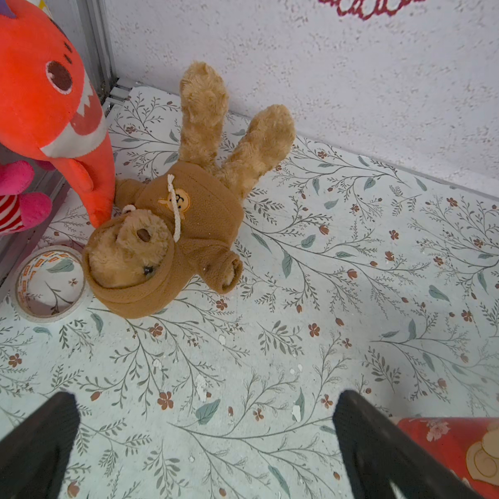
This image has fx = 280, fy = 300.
With sorted(objs, key=lambda o: -o.x), would the tape roll near (49, 282) appear before or after a detection at the image's centre column?
(a) after (b) before
=> (a)
Fill the blank with left or right so the sentence is correct for the camera view: 'The gripper is not to the ___ of the brown teddy near (170, 233).'
(a) right (b) left
=> (b)
If the gripper's lateral error is its position minus the tape roll near (49, 282)'s, with rightward positive in the camera view, is that error negative or positive?
(a) positive (b) negative
=> (a)
From the point of view of a person staring straight into this camera, is the brown teddy near (170, 233) toward their left or right?
(a) left (b) right
=> (b)
